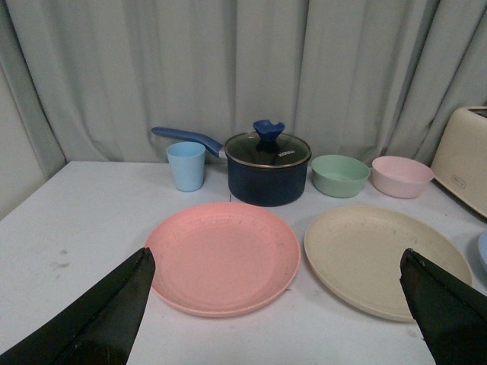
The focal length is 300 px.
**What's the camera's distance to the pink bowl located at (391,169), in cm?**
67.7 cm

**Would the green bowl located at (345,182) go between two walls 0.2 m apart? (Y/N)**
Y

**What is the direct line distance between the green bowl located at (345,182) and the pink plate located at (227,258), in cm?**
28.2 cm

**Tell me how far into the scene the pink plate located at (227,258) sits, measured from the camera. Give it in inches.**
18.0 in

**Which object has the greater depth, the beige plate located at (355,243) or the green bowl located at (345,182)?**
the green bowl

